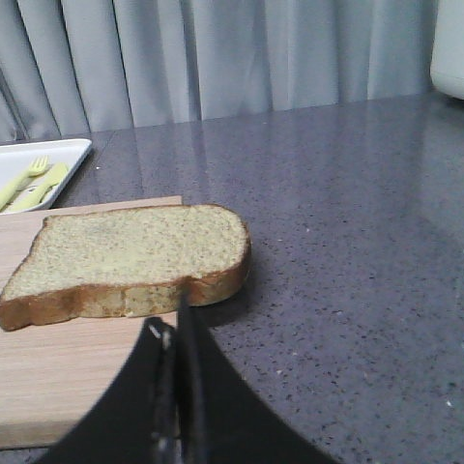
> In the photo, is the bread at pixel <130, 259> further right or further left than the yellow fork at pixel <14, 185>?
right
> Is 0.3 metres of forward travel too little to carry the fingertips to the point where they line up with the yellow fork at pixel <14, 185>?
yes
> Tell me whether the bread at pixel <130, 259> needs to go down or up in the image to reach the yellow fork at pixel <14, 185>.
up
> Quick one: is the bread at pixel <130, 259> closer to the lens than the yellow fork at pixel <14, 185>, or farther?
closer
